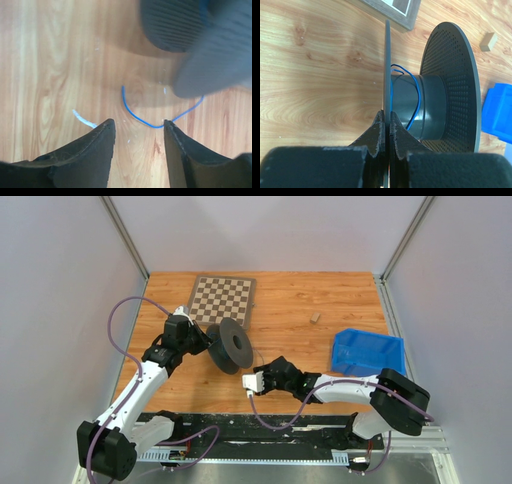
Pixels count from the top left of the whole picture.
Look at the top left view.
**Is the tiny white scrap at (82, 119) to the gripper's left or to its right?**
left

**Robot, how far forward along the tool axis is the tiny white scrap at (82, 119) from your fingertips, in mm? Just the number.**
21

